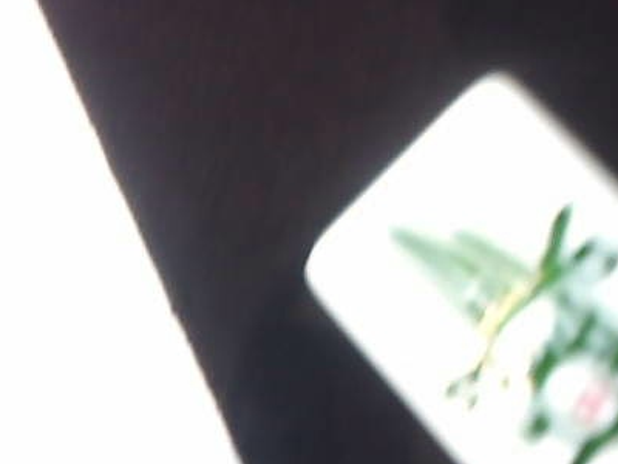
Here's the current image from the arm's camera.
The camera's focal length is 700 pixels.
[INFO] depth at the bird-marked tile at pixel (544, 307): 6.9 cm
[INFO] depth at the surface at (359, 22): 10.1 cm
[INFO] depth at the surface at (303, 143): 10.7 cm
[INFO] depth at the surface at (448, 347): 7.5 cm
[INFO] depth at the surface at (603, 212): 6.6 cm
